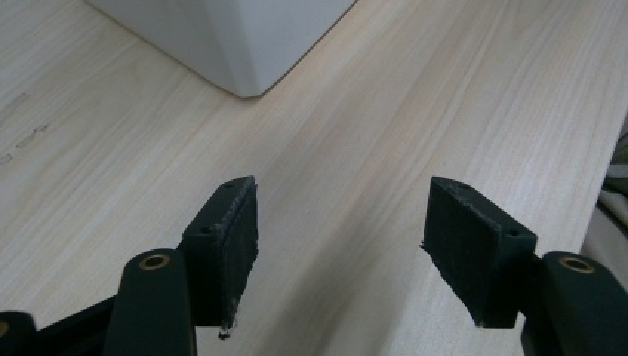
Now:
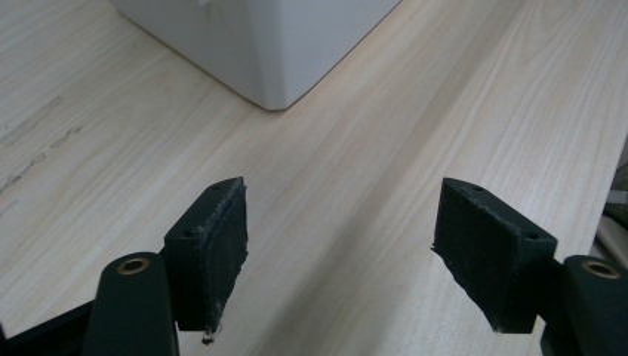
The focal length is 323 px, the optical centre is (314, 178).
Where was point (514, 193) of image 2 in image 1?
[505, 175]
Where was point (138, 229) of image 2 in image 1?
[110, 228]
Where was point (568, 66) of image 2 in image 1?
[565, 34]
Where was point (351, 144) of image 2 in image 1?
[331, 130]
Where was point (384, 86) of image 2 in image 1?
[366, 66]
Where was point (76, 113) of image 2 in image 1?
[42, 110]
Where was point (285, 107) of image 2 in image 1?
[259, 94]
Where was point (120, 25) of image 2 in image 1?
[86, 14]
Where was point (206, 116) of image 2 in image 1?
[178, 107]
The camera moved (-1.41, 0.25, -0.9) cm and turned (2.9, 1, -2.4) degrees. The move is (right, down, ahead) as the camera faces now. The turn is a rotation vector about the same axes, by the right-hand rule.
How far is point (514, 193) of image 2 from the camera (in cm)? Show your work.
Match in image 1: (505, 175)
Lens distortion: small
With the camera's turn undone = (505, 175) rotated by (-2.9, -1, 2.4) degrees = (497, 199)
Parallax in x = 497 − 514 = -17 px
Pixels from centre = 497 − 314 = 183 px
Depth = (focal length × move right − pixels from centre × move ahead) ÷ parallax = (323 × (-1.41) − 183 × (-0.9)) ÷ (-17) = (-455.43 − (-164.7)) ÷ (-17) = -290.73 ÷ (-17) = 17.1 cm
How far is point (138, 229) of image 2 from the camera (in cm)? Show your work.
Match in image 1: (110, 228)
Lens distortion: small
With the camera's turn undone = (110, 228) rotated by (-2.9, -1, 2.4) degrees = (98, 237)
Parallax in x = 98 − 138 = -40 px
Pixels from centre = 98 − 314 = -216 px
Depth = (focal length × move right − pixels from centre × move ahead) ÷ parallax = (323 × (-1.41) − (-216) × (-0.9)) ÷ (-40) = (-455.43 − 194.4) ÷ (-40) = -649.83 ÷ (-40) = 16.2 cm
